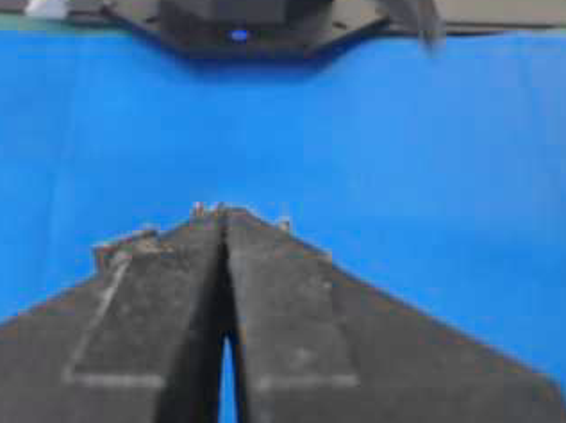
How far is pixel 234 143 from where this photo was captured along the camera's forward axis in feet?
2.27

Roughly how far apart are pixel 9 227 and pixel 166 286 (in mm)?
517

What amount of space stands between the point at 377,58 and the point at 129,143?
0.20 m

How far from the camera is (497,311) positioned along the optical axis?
583 millimetres

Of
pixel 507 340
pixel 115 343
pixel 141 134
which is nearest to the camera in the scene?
pixel 115 343

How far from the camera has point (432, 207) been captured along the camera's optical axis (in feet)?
2.13

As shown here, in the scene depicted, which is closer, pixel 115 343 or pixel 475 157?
pixel 115 343

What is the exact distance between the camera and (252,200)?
0.64 metres

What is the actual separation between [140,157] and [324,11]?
200 mm

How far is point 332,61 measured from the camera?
0.78 metres

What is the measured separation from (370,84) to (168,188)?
0.574 feet

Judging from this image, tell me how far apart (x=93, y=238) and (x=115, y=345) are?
0.52 m

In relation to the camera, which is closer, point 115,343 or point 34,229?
point 115,343

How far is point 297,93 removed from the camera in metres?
0.74

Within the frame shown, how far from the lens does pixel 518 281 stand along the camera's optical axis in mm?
602

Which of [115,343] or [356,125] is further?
[356,125]

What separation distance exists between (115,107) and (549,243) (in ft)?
0.90

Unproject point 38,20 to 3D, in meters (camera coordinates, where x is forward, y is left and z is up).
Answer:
(0.805, 0.171, 0.134)

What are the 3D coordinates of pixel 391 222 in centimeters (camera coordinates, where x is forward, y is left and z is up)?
(63.7, -5.9, -0.6)

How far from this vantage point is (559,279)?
605 mm

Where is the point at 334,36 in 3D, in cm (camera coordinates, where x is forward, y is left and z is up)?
(77.5, -3.4, 11.7)

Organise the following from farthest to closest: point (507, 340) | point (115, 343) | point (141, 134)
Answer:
1. point (141, 134)
2. point (507, 340)
3. point (115, 343)

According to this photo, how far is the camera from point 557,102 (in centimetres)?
75.2
